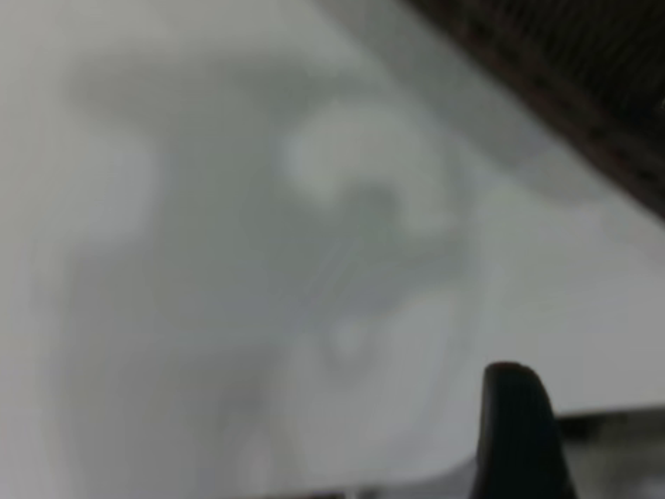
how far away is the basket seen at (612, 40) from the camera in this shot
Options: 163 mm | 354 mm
354 mm
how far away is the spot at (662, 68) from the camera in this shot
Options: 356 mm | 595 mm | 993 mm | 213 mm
356 mm
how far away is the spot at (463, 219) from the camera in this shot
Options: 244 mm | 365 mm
365 mm
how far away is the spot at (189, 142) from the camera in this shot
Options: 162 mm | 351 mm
351 mm
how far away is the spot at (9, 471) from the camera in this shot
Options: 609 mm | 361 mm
361 mm
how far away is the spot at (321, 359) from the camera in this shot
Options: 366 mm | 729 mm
366 mm
